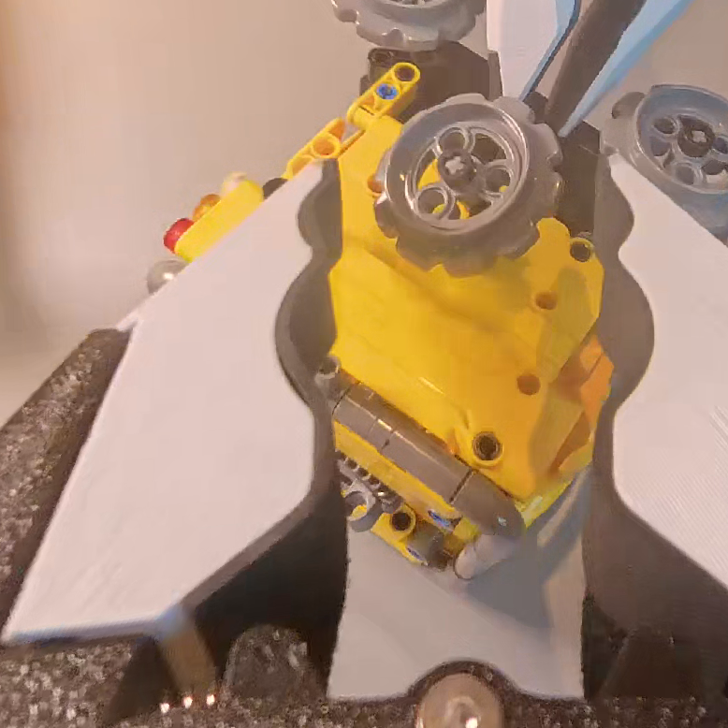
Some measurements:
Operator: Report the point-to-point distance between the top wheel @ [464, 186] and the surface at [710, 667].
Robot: roughly 9.9 centimetres
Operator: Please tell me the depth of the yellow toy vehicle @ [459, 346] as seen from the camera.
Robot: roughly 15.1 centimetres
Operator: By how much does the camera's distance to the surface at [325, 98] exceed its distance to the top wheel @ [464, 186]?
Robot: roughly 14.1 centimetres
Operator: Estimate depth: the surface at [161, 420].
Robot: roughly 8.7 centimetres
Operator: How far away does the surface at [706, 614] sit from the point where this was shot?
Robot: roughly 6.7 centimetres
